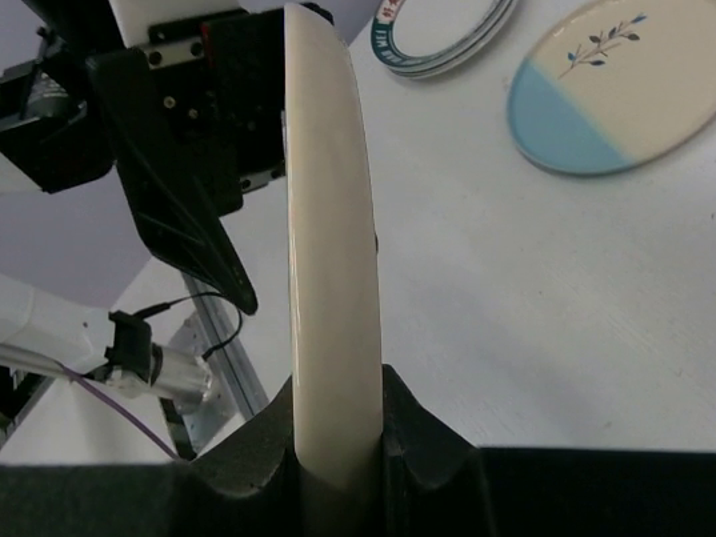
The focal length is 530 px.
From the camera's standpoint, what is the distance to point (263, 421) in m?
0.10

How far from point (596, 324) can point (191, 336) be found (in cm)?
54.2

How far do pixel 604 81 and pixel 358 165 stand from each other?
51.1 cm

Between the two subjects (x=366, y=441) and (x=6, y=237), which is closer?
(x=366, y=441)

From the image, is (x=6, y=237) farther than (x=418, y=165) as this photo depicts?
Yes

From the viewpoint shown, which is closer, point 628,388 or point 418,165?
point 628,388

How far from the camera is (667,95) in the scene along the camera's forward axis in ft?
1.57

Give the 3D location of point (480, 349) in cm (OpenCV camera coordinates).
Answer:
(11.5, 7.6, 49.2)

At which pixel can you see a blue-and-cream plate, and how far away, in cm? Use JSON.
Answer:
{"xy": [628, 81], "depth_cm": 50.5}

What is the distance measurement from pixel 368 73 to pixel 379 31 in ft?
0.20

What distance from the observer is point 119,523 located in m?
0.04

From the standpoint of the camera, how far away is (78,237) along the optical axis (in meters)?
0.84

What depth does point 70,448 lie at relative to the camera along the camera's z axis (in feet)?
2.78

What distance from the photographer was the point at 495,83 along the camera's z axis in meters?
0.60

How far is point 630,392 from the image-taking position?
40.4 cm

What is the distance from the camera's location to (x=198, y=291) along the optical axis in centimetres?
79.7

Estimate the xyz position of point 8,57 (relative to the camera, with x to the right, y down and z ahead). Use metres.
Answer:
(-0.439, -0.265, 0.656)

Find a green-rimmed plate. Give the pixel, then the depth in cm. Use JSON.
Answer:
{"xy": [448, 21], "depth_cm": 67.4}

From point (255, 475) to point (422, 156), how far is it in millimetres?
585
